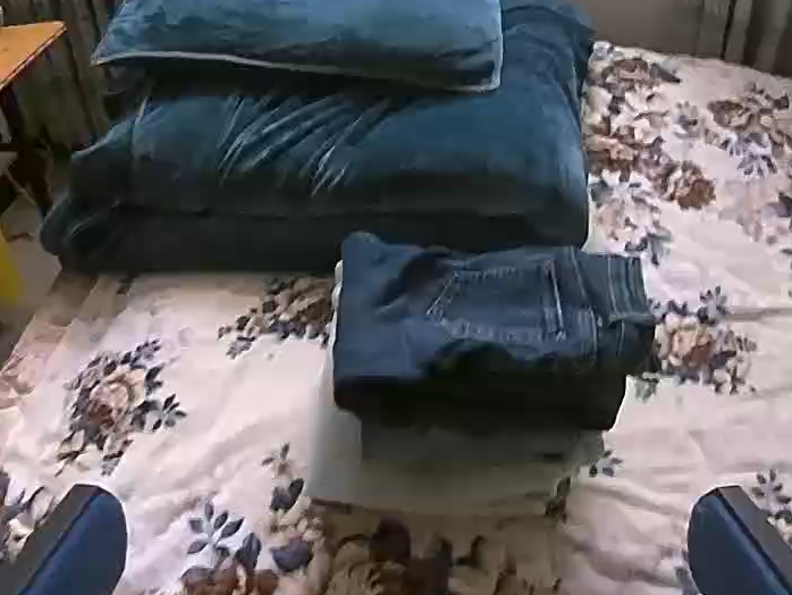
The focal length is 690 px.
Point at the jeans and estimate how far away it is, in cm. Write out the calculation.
Position in the image: (490, 328)
Opposite edges: (336, 321), (653, 343)
Apparent span = √((653 − 336)² + (343 − 321)²) = 318 px
Actual span ≈ 28.0 cm
Distance = focal length × actual span ÷ apparent span = 690 × 28.0 ÷ 318 = 60.8 cm
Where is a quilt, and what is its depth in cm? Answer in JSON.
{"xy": [330, 162], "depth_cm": 95.1}
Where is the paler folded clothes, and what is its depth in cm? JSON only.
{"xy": [456, 476], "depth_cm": 63.0}
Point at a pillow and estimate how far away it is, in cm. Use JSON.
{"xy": [303, 15], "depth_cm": 102.8}
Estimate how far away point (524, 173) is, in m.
0.920
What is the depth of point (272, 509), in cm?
72.9
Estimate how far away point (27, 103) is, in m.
1.934
